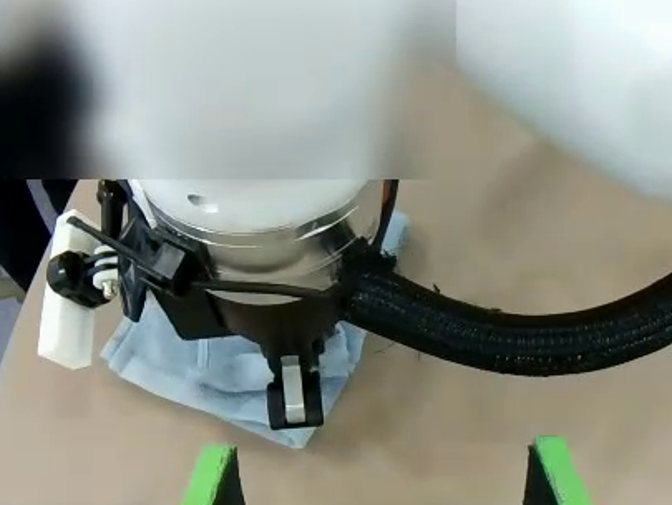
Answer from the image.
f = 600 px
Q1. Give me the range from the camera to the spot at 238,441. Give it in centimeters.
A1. ~39.2 cm

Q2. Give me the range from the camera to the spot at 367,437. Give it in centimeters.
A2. ~38.8 cm

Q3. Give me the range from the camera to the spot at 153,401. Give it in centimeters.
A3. ~41.3 cm

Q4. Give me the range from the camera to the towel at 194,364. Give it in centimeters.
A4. ~42.4 cm

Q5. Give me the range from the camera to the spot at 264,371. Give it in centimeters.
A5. ~41.5 cm

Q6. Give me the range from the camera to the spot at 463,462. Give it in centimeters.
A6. ~37.4 cm

